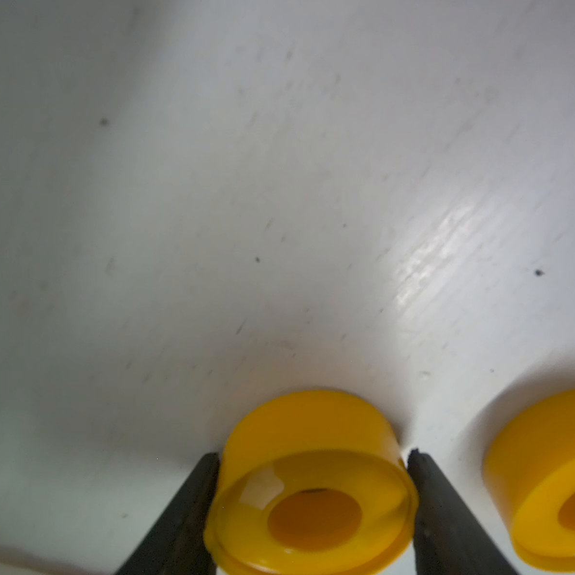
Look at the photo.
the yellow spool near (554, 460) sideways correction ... 59 mm right
